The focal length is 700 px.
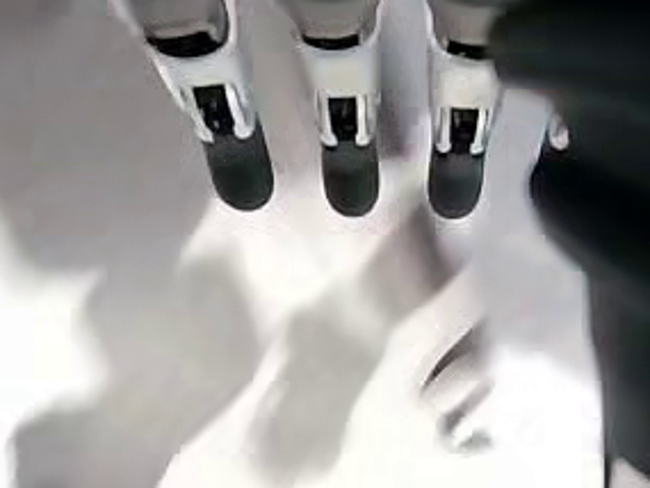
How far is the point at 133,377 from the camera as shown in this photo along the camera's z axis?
66.6 centimetres

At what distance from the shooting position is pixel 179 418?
68.2cm

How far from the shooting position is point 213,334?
68.6 cm

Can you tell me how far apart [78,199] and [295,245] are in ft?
0.625

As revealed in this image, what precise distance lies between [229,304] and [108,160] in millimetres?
158

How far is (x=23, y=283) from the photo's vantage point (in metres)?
0.633

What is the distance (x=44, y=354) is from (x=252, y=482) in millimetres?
235

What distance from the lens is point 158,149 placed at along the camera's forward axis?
659mm

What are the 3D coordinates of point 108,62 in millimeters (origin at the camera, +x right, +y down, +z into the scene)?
(-176, -141, 643)

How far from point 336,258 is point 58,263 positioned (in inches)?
9.83

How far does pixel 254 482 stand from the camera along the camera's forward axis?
0.711 metres

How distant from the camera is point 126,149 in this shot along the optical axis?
0.651 meters

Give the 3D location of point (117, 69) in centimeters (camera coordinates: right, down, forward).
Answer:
(-17.0, -13.7, 64.6)

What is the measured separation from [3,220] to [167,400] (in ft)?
0.673

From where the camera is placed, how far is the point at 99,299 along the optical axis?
0.653 metres

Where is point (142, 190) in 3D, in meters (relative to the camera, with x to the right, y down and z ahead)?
(-0.160, -0.042, 0.658)

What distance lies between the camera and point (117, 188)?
65.1 cm
